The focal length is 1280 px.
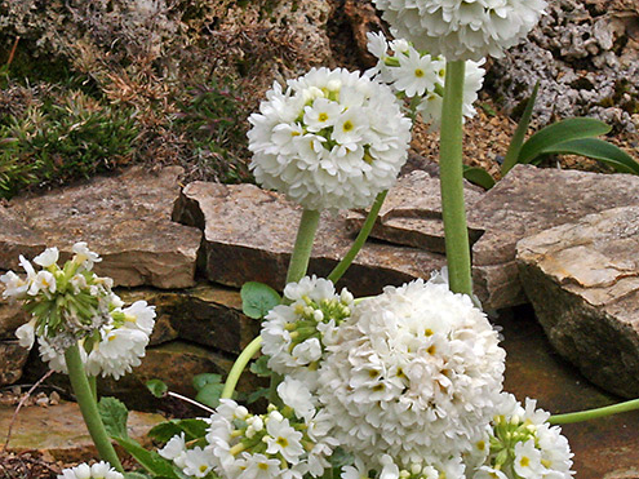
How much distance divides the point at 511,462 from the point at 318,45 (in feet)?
10.5

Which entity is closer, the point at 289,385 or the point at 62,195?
the point at 289,385

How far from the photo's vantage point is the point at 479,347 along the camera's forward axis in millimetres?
1898

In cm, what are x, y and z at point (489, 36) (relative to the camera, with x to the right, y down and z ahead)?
(27, -32, 204)

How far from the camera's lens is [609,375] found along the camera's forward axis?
131 inches

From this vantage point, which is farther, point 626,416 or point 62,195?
point 62,195

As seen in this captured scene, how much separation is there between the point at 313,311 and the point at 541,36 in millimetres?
3475

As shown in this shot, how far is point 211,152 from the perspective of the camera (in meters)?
4.43

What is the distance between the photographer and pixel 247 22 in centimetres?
496

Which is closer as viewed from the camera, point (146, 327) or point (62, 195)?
point (146, 327)

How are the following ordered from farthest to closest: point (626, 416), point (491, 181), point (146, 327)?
point (491, 181), point (626, 416), point (146, 327)

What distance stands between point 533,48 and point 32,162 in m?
2.16

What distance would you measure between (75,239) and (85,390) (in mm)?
1658

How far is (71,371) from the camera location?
236 centimetres

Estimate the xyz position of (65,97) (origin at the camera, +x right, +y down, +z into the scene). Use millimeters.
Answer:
(-902, -504, 4576)

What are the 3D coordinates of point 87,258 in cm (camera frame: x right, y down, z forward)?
(-41, 3, 228)

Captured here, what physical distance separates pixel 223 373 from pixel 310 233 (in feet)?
5.43

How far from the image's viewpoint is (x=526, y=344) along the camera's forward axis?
3.62 metres

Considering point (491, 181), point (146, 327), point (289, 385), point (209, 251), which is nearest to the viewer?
point (289, 385)

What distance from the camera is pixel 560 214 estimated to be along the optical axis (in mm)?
3960

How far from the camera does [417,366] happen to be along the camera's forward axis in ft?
6.05

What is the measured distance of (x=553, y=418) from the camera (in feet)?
7.94

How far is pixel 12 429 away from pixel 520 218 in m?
1.64
